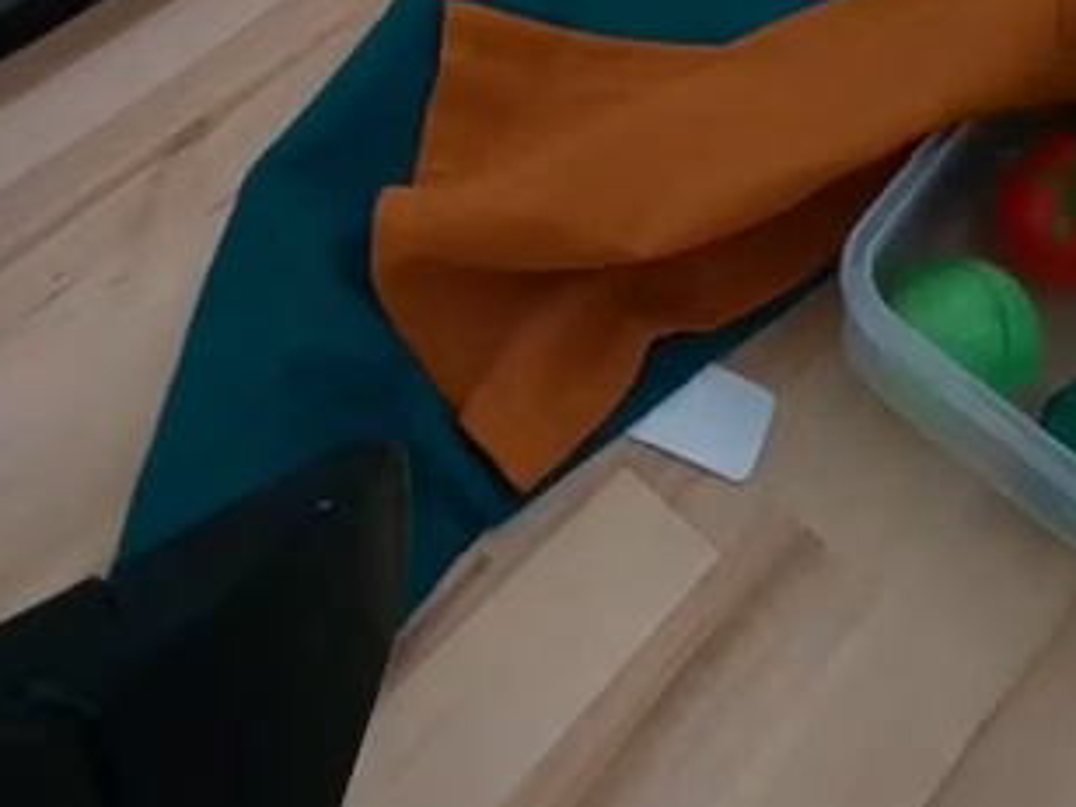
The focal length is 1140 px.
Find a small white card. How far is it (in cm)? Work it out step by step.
Location: (710, 420)
Endpoints: (666, 398), (762, 439)
Span in pixels = √((762 - 666)² + (439 - 398)²) = 104 px
Actual span ≈ 3.5 cm
Distance from the camera = focal length × actual span / span in pixels = 1140 × 3.5 / 104 = 38.4 cm
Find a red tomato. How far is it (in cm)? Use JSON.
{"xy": [1074, 197], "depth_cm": 37.8}
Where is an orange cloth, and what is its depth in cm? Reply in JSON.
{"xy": [648, 179], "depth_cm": 36.3}
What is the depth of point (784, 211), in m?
0.387
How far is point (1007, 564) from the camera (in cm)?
37.2
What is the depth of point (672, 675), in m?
0.340
